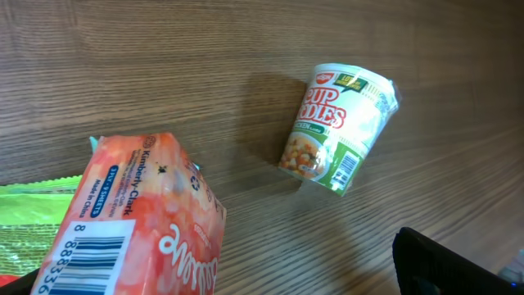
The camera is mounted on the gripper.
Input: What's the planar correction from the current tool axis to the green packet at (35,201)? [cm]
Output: left: 14.0; down: 2.9
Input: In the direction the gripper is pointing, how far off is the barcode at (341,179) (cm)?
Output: 12.9
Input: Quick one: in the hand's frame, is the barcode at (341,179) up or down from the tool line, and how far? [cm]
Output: down: 5.6
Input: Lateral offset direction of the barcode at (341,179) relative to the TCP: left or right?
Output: right
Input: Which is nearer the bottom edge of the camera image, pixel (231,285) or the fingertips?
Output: pixel (231,285)
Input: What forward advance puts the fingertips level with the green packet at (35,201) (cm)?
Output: 6.1
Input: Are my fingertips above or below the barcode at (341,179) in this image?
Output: below
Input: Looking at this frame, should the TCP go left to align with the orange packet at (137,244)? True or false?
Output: true
